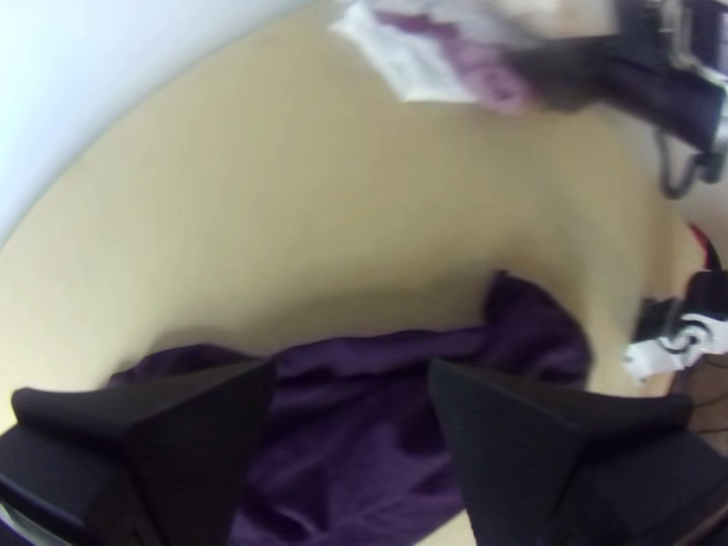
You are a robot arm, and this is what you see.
I'm trying to figure out if point (646, 337) or point (273, 457) is closer to the camera. Which? Use a full sentence. Answer: The nearer to the camera, of point (646, 337) and point (273, 457), is point (273, 457).
I'm trying to figure out if point (131, 27) or the shirt at (376, 435) is closer to the camera. Which? Use a full sentence. Answer: The nearer to the camera, of point (131, 27) and the shirt at (376, 435), is the shirt at (376, 435).
I'm trying to figure out if point (329, 38) or point (274, 493) is closer to the camera. Which? Use a full sentence. Answer: The nearer to the camera, of point (329, 38) and point (274, 493), is point (274, 493).
For this image, determine the depth of point (512, 343). Use a full sentence. Answer: Seen from the camera, point (512, 343) lies at a depth of 25.7 cm.
Guess how far point (353, 522) is from the lens. Use a full sentence. Answer: Along the camera's viewing axis, point (353, 522) is 22.9 cm out.
Taking depth into account, what's the distance between point (329, 38) and the shirt at (376, 435)? Use a full sentence. Answer: The distance separating point (329, 38) and the shirt at (376, 435) is roughly 48.9 cm.
